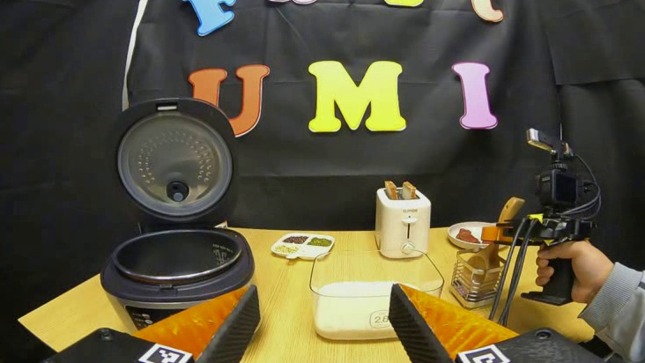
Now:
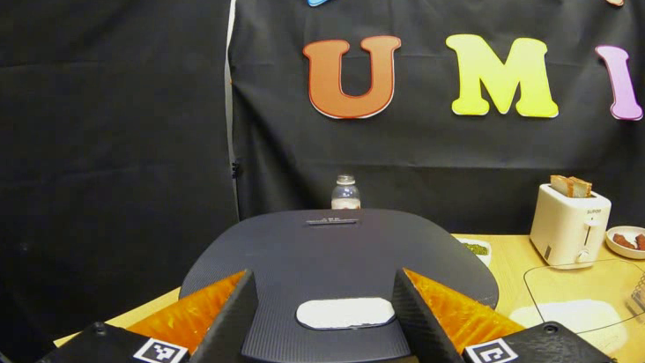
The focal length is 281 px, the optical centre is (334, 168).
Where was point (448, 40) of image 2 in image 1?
[311, 67]
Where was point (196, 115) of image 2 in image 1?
[101, 136]
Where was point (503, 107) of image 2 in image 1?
[354, 124]
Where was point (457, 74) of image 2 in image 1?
[315, 97]
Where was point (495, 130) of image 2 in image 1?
[348, 144]
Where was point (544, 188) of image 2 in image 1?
[379, 192]
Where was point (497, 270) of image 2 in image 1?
[333, 260]
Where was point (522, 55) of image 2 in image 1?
[376, 78]
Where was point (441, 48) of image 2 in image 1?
[304, 74]
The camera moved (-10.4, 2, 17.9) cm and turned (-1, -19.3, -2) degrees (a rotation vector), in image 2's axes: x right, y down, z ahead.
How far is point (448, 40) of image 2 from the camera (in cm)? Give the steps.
In image 1: (311, 67)
Lens distortion: too large to triangulate
Depth ≈ 70.5 cm
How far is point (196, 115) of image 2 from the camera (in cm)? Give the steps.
In image 1: (101, 136)
Lens distortion: too large to triangulate
Depth ≈ 83.1 cm
